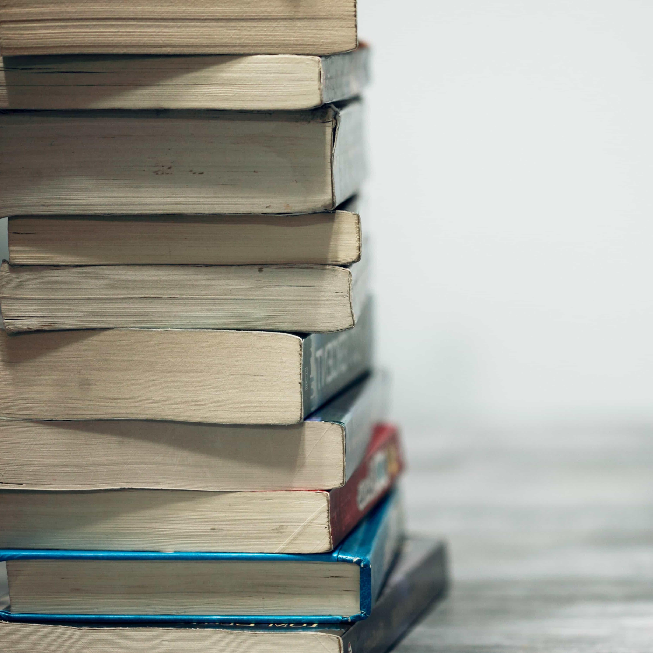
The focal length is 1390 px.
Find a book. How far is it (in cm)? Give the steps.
Pixel: (187, 239)
Opposite edges: (10, 239), (360, 237)
Span in the image = √((360 - 10)² + (239 - 237)²) = 350 px
Real span ≈ 11.6 cm
Depth = focal length × real span / span in the image = 1390 × 11.6 / 350 = 46.1 cm
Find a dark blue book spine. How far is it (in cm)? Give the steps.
Pixel: (336, 360)
Opposite edges: (302, 402), (372, 307)
Span in the image = √((372 - 302)² + (402 - 307)²) = 118 px
Real span ≈ 4.2 cm
Depth = focal length × real span / span in the image = 1390 × 4.2 / 118 = 49.5 cm
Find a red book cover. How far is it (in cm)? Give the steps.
Pixel: (365, 482)
Opposite edges: (332, 545), (398, 431)
Span in the image = √((398 - 332)² + (545 - 431)²) = 132 px
Real span ≈ 4.9 cm
Depth = focal length × real span / span in the image = 1390 × 4.9 / 132 = 51.6 cm
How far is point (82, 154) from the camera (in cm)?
45.9
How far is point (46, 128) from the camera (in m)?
0.458
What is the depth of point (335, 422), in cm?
45.9
